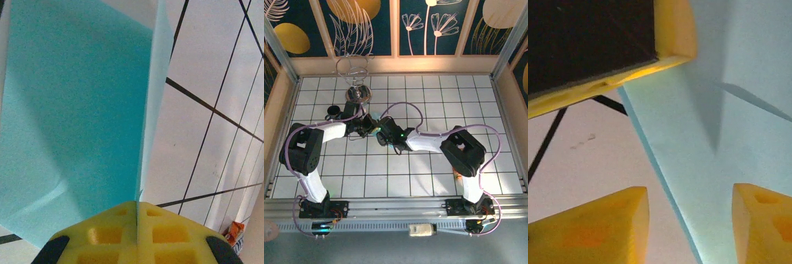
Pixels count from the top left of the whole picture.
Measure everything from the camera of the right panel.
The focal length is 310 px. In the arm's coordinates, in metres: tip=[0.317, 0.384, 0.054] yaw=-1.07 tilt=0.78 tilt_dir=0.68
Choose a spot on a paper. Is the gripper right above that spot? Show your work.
Paper: at (768, 37)
Spot straight below the gripper: (704, 196)
Error right in the picture ≈ 0.032 m
Error up in the picture ≈ 0.069 m
Picture right, in the arm's axes = (cos(yaw), sin(yaw)) = (cos(-1.07), sin(-1.07)) = (0.480, -0.877)
Picture up, in the arm's axes = (-sin(yaw), cos(yaw)) = (0.877, 0.480)
Move = error right * picture right + error up * picture up = 0.032 * (0.480, -0.877) + 0.069 * (0.877, 0.480) = (0.076, 0.005) m
Goal = tip + move = (0.317, 0.384) + (0.076, 0.005) = (0.393, 0.389) m
Length of the move = sqrt(0.076^2 + 0.005^2) = 0.076 m
Lined up (within 0.02 m)? 0.076 >= 0.02, so no
